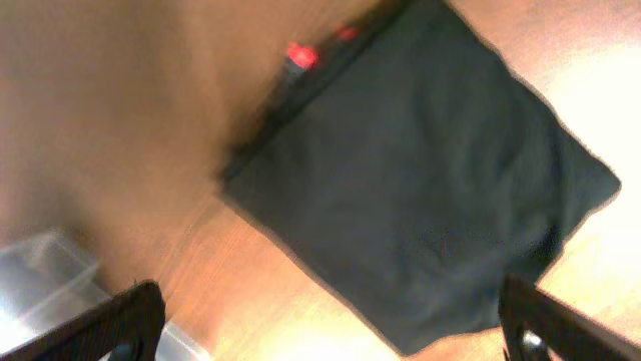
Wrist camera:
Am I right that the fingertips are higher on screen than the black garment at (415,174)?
No.
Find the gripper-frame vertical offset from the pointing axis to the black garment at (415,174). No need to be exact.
Down by 28 mm.
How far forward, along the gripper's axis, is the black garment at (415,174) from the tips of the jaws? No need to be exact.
154 mm.
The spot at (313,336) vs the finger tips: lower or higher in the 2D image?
Lower.
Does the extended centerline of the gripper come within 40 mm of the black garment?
No.
